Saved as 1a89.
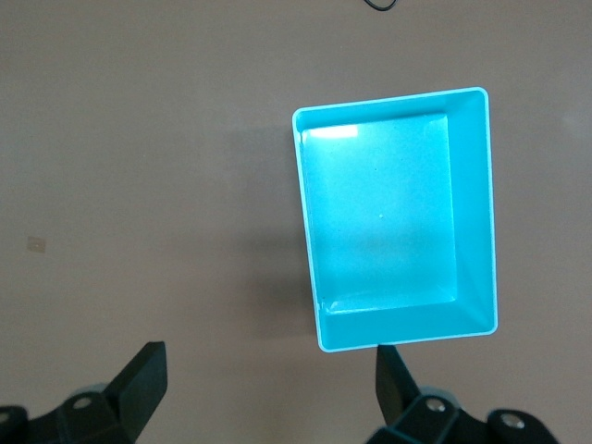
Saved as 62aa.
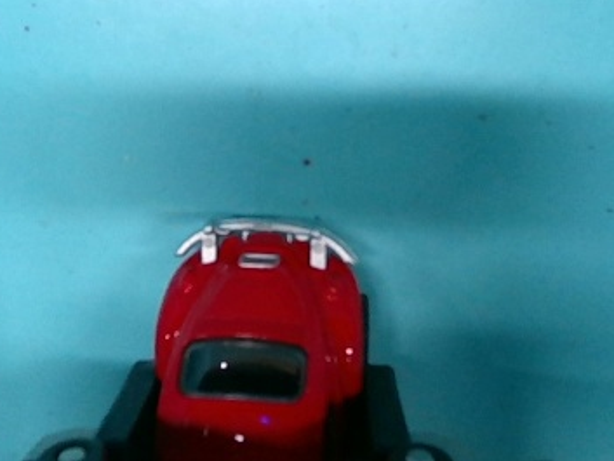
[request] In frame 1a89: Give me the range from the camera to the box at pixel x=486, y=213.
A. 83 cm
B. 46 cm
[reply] B. 46 cm
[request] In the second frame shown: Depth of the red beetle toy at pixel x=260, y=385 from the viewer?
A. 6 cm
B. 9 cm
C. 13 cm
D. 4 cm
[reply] C. 13 cm
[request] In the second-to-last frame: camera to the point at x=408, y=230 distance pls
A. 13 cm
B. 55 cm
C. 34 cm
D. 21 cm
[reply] B. 55 cm
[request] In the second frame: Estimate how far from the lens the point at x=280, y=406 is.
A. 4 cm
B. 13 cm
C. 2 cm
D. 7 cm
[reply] B. 13 cm
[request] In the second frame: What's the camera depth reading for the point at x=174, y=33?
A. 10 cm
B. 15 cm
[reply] B. 15 cm
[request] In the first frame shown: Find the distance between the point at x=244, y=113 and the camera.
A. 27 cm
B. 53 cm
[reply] B. 53 cm
